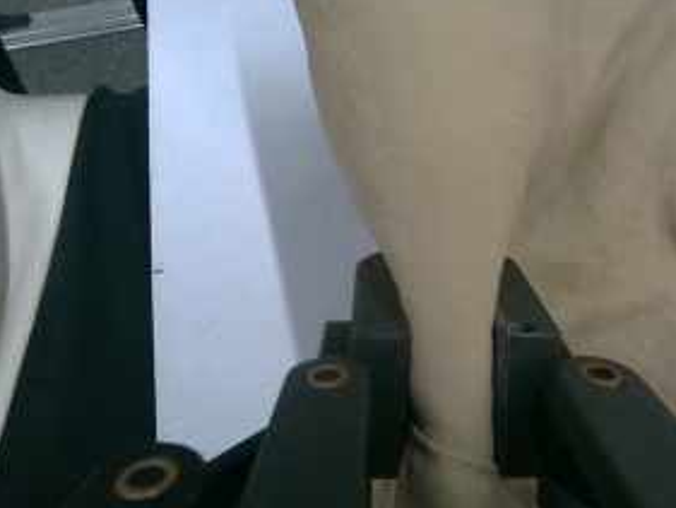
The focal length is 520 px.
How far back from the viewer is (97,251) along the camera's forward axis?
25.2cm

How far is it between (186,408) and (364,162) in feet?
0.291

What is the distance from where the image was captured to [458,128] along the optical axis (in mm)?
80

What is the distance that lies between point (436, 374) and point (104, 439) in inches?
7.42

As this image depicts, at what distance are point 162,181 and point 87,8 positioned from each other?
4.193ft

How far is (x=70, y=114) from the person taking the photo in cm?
30.2

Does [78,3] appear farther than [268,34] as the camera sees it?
Yes

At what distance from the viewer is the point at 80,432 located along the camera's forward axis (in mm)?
220

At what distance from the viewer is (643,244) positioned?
0.121m

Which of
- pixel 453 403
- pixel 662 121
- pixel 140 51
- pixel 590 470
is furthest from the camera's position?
pixel 140 51

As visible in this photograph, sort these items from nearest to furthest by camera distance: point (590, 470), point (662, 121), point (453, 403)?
point (590, 470)
point (453, 403)
point (662, 121)

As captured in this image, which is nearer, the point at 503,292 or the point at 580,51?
the point at 503,292

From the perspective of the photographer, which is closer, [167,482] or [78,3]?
[167,482]

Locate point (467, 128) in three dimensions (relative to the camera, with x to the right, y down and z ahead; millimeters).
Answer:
(20, -20, 81)

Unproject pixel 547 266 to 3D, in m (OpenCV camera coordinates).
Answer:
(0.049, 0.003, 0.118)

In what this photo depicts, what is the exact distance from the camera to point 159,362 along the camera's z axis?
14.4cm

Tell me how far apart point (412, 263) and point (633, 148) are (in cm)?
8.8

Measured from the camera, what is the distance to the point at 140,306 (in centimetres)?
24.3

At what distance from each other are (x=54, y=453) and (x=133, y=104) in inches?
7.45

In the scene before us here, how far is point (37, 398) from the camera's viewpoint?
22.4cm

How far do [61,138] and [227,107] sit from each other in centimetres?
14.8

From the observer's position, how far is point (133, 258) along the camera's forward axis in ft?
0.826

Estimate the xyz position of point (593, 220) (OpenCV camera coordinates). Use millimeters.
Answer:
(63, -8, 124)
